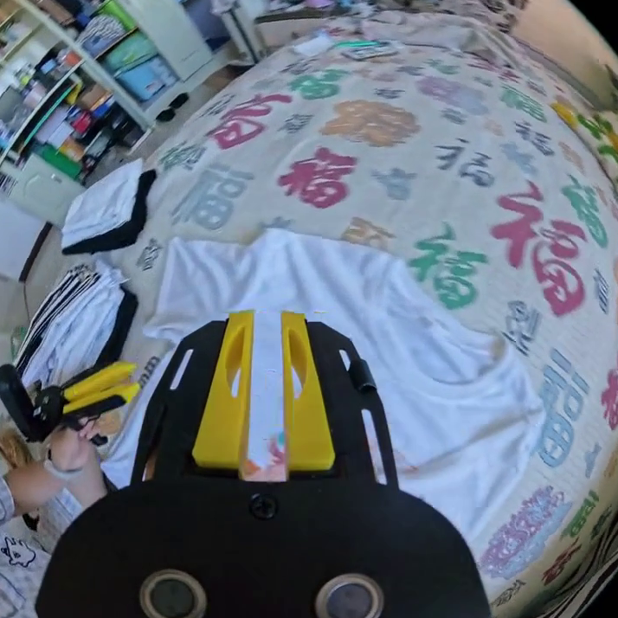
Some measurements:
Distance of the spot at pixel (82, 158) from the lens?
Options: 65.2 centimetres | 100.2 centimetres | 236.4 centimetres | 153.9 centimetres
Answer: 153.9 centimetres
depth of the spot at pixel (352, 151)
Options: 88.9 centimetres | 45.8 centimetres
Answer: 45.8 centimetres
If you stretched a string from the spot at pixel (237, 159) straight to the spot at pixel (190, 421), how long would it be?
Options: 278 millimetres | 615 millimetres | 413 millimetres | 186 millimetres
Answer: 615 millimetres
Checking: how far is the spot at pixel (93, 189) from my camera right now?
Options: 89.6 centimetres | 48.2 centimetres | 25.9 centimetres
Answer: 48.2 centimetres
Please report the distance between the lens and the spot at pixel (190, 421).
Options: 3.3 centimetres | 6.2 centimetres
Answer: 6.2 centimetres
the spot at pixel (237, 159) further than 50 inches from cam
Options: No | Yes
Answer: No
